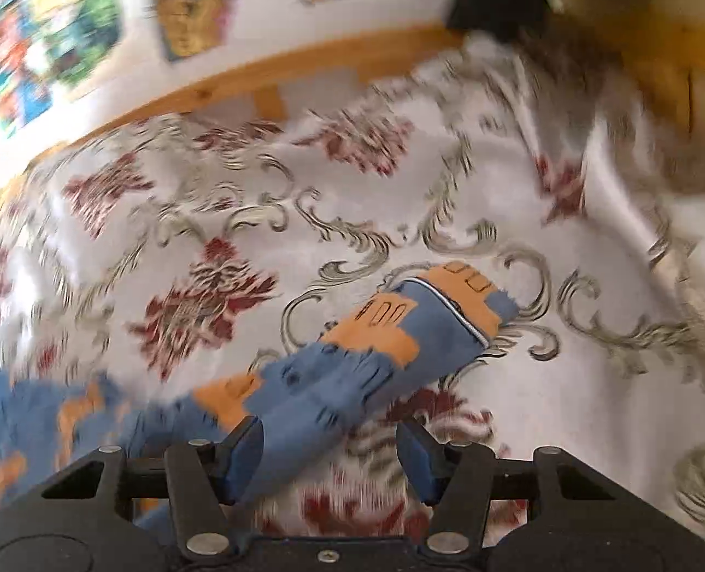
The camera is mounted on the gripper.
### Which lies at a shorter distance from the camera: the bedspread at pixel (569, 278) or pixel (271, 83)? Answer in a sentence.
The bedspread at pixel (569, 278) and pixel (271, 83) differ in depth, and the closer of them is the bedspread at pixel (569, 278).

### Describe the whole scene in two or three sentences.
A shiny, pale bedspread with dark red flowers and curling scrolls covers a bed with a wooden edge. A piece of blue and orange patterned fabric lies across it, and the two dark fingers of a gripper reach in from the bottom. Colorful pictures are partly visible on the wall at the upper left.

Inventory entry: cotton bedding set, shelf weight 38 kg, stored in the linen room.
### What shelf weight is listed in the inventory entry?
38 kg

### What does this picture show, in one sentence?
It shows a gripper above a piece of blue and orange patterned fabric lying on a pale bedspread with red flowers.

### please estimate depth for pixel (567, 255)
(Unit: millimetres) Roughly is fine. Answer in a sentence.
The distance between the camera and pixel (567, 255) comes out to 237 mm.

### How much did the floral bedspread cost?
Can't tell from the photo.

